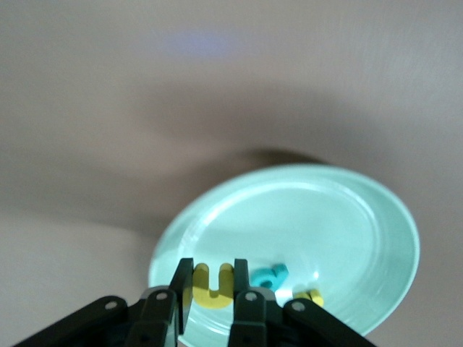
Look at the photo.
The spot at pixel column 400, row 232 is 2.1 centimeters above the table.
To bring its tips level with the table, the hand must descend 5.2 centimeters.
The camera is 17.3 centimeters above the table.
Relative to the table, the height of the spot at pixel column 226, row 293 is 7.0 centimeters.
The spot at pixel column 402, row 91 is 0.0 centimeters above the table.
